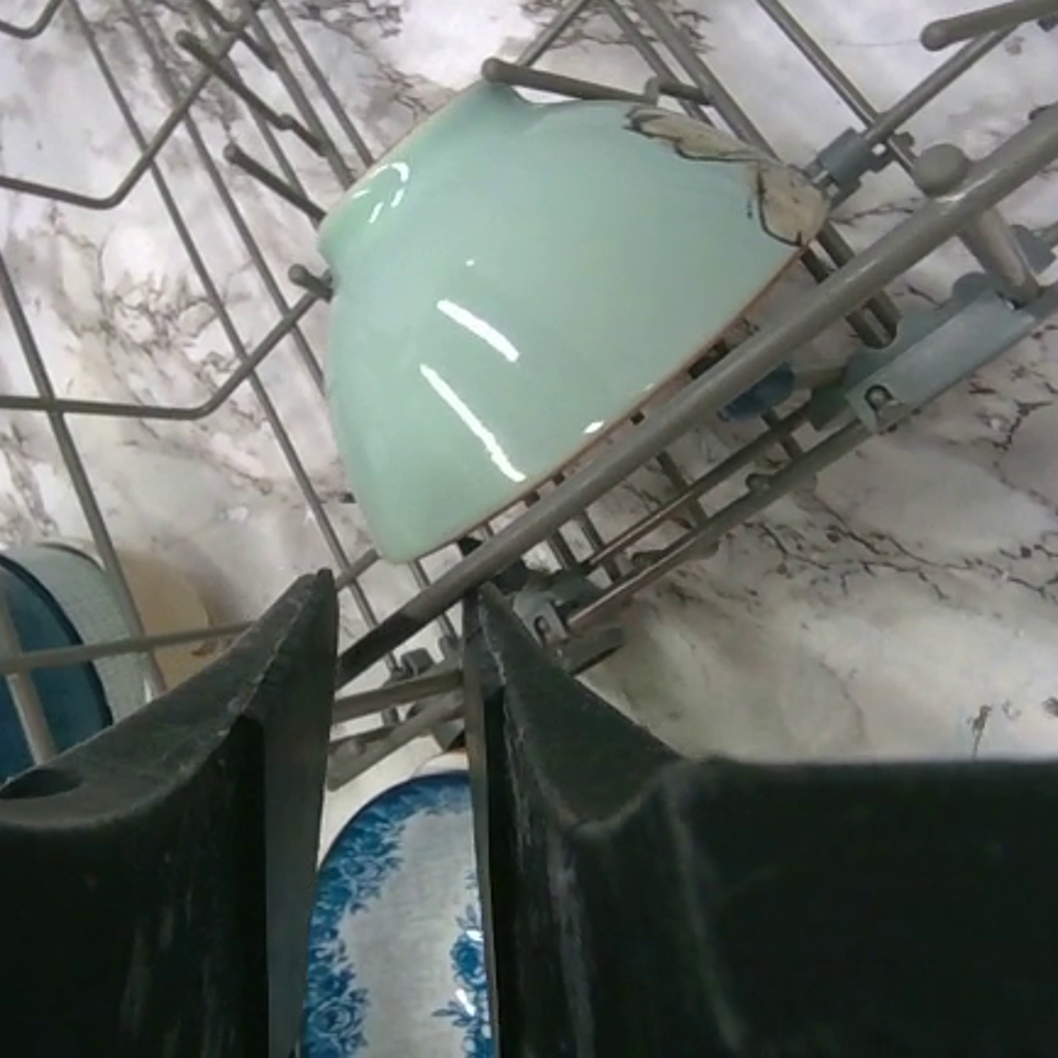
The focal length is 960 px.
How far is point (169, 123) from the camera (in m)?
0.427
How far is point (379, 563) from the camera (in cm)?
35.3
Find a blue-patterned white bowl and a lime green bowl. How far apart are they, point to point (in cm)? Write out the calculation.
Blue-patterned white bowl: pixel (394, 954), depth ≈ 26.0 cm
Lime green bowl: pixel (536, 262), depth ≈ 15.9 cm
Difference across the image ≈ 16.8 cm
Depth difference = 26.0 - 15.9 = 10.1 cm
Distance = √(difference across the image² + depth difference²) = √(16.8² + 10.1²) = 19.6 cm
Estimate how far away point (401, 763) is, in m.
0.342
